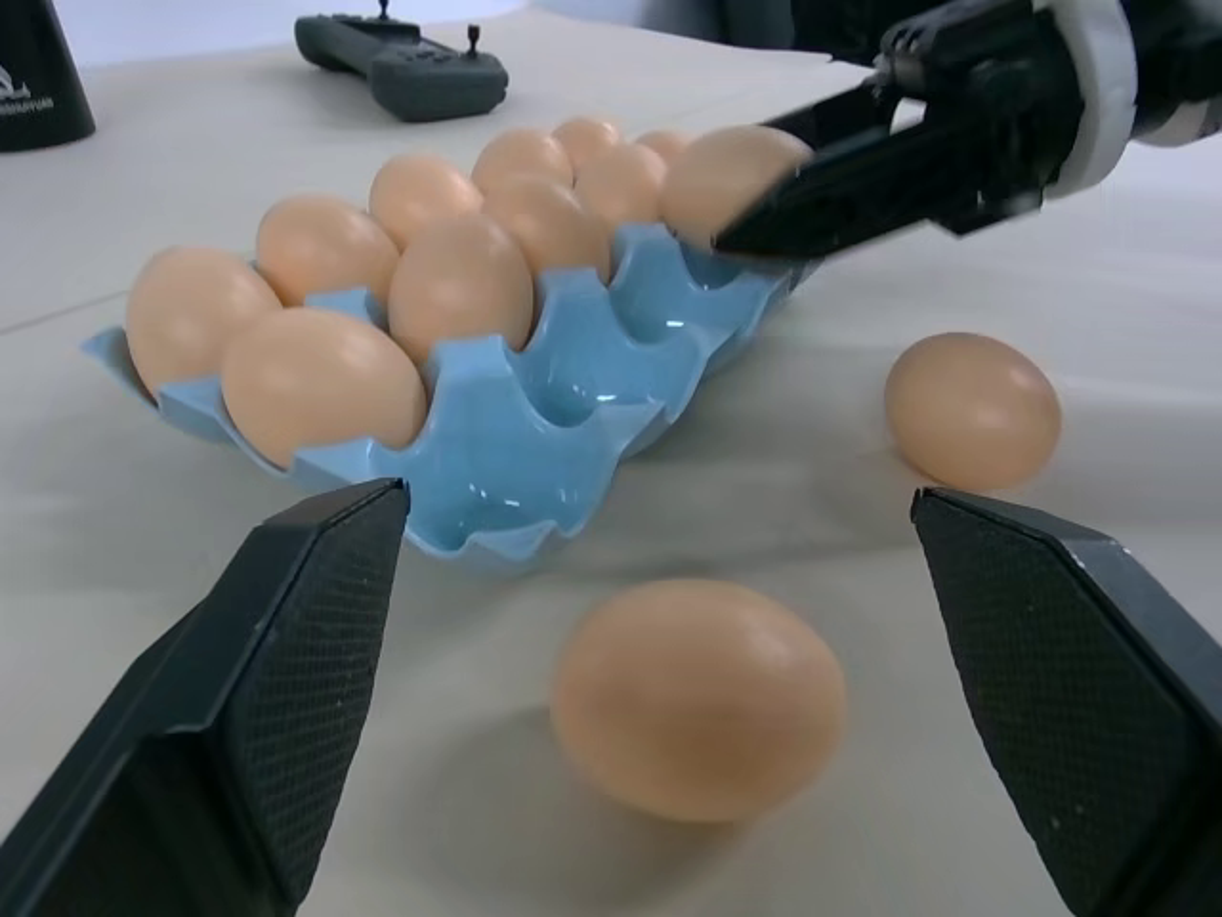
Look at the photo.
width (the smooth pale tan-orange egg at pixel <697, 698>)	0.047 m
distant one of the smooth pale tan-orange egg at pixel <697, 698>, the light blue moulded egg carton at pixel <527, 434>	the light blue moulded egg carton
